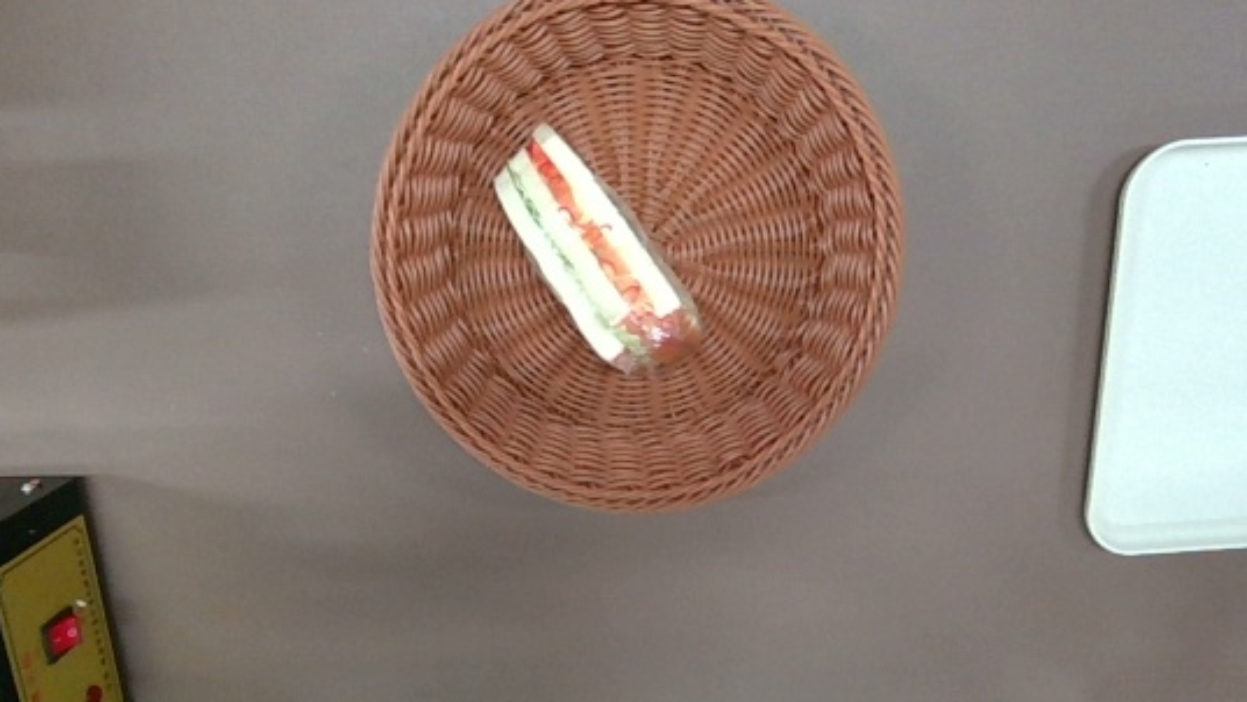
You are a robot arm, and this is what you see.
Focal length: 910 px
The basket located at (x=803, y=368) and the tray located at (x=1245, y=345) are 29 centimetres apart.
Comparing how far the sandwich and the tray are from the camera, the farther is the tray.
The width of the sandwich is 5 centimetres.
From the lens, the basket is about 54 centimetres away.
